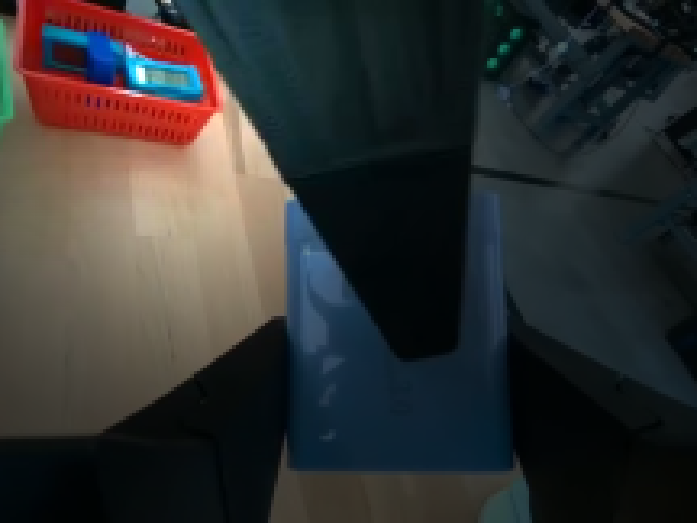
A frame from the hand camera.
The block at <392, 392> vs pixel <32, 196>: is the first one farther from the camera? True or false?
false

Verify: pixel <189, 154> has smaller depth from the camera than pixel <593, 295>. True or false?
true

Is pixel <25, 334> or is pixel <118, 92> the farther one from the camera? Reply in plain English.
Between pixel <25, 334> and pixel <118, 92>, the greater distance from the camera belongs to pixel <118, 92>.

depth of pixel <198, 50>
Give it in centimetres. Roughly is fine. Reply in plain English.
Measured from the camera, pixel <198, 50> is 46 centimetres away.

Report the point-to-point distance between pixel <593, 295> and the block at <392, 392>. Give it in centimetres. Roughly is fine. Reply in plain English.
The segment joining pixel <593, 295> and the block at <392, 392> has a length of 261 centimetres.

